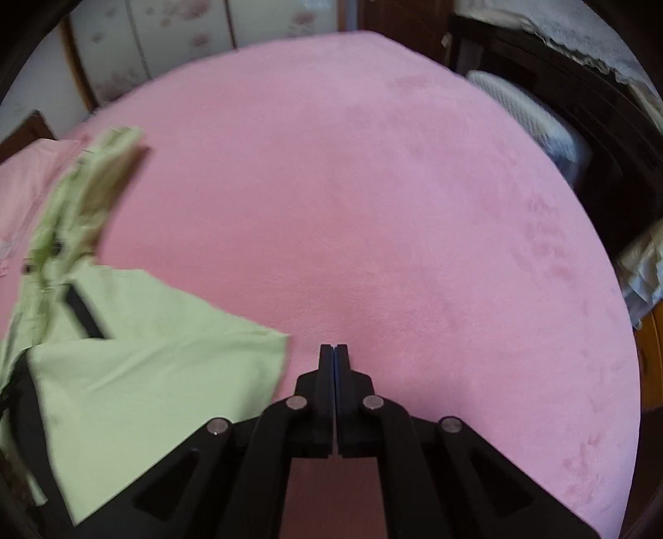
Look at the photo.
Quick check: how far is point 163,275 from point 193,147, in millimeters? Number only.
177
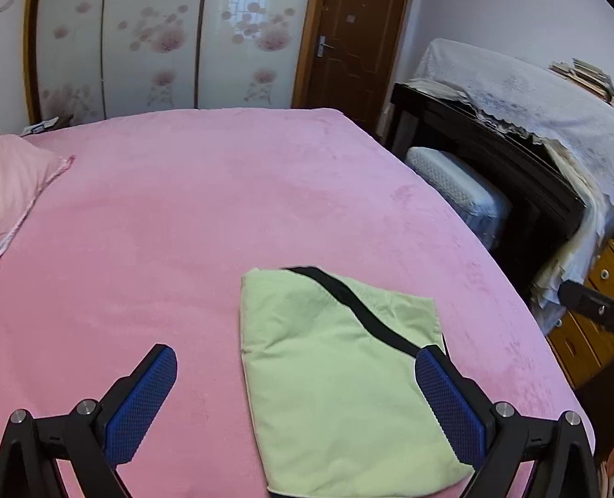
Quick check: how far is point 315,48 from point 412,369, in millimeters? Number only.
2694
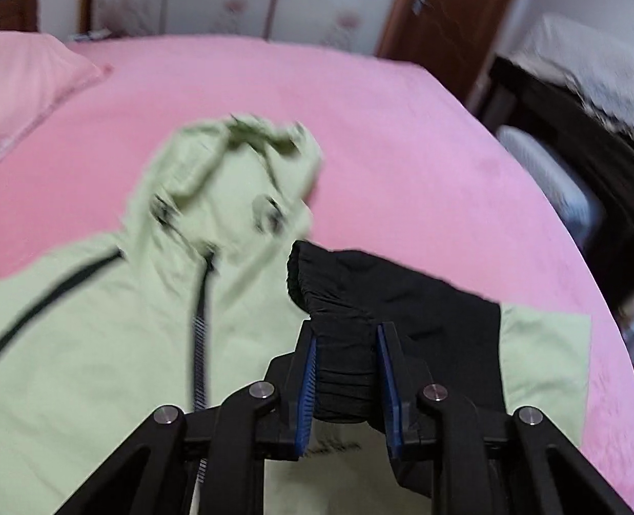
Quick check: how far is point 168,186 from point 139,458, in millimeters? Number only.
328
